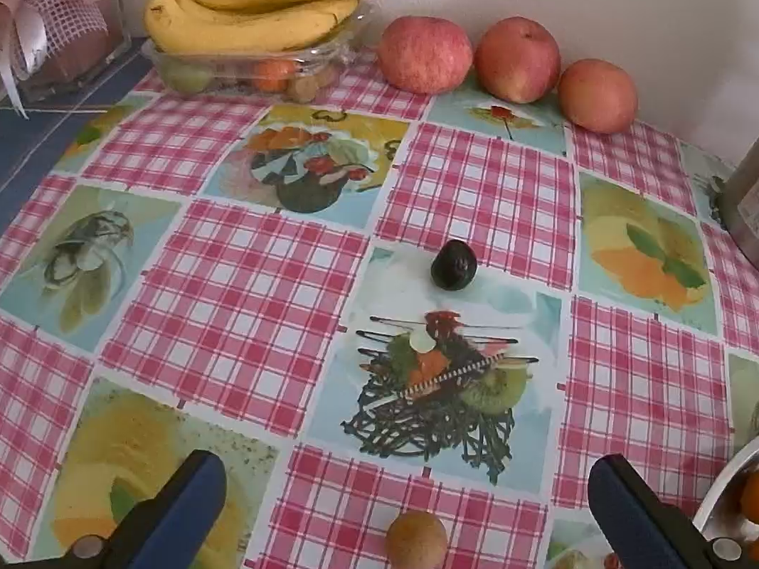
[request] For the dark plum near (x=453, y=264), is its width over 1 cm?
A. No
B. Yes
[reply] B
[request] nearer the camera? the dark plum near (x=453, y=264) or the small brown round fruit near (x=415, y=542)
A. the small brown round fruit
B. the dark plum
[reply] A
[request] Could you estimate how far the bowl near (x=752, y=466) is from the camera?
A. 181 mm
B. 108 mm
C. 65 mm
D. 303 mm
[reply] A
